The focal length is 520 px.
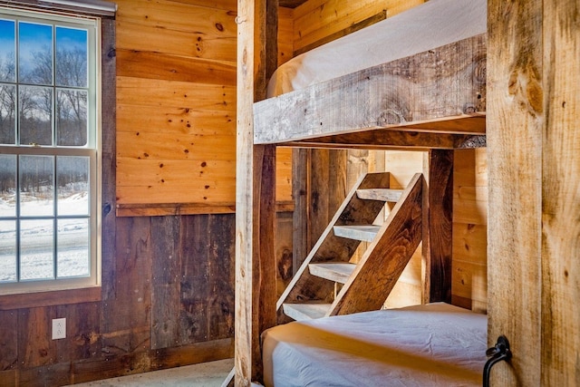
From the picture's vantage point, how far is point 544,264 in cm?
77

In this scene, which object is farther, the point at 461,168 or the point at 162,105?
the point at 162,105

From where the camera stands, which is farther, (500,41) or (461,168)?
(461,168)

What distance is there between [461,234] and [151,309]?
1.94 metres

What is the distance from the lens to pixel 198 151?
3.32 m

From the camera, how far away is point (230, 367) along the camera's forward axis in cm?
326

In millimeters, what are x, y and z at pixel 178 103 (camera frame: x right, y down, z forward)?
(-700, -566, 3266)

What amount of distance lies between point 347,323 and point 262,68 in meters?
1.00

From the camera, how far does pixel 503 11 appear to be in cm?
84

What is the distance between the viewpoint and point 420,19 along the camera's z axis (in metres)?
1.18

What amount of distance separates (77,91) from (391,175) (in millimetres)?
1894

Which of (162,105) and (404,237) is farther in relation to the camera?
(162,105)

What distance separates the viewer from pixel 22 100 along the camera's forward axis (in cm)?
294

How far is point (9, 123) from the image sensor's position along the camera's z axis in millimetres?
2926

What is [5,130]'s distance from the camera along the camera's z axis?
292 cm

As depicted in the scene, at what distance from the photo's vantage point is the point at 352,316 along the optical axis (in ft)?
6.75

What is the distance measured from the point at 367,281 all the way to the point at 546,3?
154 centimetres

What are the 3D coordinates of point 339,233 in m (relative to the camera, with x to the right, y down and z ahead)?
(0.24, 0.19, 2.52)

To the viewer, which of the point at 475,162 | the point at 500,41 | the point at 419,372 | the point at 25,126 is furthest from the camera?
the point at 25,126

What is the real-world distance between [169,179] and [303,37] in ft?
4.48

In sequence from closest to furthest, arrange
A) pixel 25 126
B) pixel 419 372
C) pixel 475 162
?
pixel 419 372
pixel 475 162
pixel 25 126

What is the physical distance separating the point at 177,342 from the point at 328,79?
2365 millimetres

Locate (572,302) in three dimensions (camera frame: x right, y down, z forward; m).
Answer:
(0.40, 0.15, 0.73)
